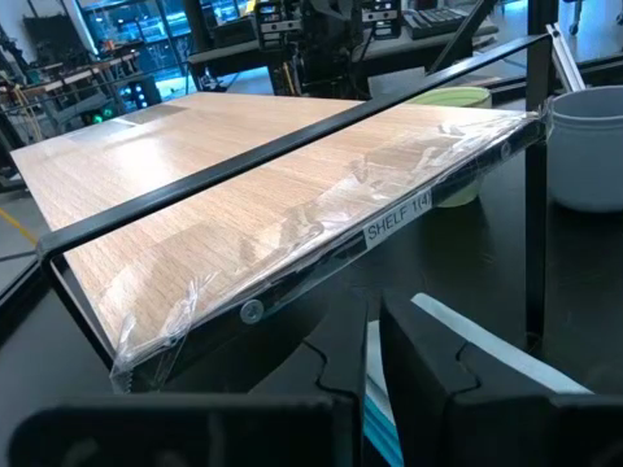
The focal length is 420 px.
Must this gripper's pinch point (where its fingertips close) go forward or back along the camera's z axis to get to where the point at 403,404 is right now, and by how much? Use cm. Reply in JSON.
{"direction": "back", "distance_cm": 2.7}

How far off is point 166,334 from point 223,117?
9.63 inches

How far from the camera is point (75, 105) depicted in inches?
171.32

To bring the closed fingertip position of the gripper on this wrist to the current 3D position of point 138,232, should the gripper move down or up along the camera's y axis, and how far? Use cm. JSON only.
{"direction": "up", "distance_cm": 2.0}

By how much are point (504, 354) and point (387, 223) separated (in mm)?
139

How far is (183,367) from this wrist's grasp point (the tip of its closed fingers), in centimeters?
5.1

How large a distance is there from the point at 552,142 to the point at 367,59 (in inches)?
33.30

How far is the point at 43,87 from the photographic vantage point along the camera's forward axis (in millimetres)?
4181

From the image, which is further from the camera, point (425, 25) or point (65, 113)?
point (65, 113)

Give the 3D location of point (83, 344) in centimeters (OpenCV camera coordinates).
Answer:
(-20.7, 10.1, 39.0)

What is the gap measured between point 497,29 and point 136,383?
3.725 ft

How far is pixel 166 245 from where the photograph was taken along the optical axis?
0.16 metres

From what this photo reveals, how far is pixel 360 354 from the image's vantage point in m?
0.07

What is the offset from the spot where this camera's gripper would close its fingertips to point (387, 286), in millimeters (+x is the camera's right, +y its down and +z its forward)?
(45, 22, 226)

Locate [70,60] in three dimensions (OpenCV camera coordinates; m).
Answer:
(-2.392, -1.726, 4.303)

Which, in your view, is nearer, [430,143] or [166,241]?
[166,241]

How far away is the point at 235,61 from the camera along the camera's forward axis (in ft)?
3.81

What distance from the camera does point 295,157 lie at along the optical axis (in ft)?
0.68

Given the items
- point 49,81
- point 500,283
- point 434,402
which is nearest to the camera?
point 434,402

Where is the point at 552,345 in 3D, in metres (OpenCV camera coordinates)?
(0.147, 0.068, 0.246)

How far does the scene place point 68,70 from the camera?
431.1 centimetres

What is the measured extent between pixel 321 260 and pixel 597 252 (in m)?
0.28

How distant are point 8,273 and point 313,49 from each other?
120.76 inches

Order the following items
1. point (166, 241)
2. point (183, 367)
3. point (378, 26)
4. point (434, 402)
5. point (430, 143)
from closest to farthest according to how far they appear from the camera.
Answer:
point (434, 402) < point (183, 367) < point (166, 241) < point (430, 143) < point (378, 26)

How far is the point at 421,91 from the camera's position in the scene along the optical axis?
0.460 ft

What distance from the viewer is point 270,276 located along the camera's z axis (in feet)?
0.41

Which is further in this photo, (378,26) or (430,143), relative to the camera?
(378,26)
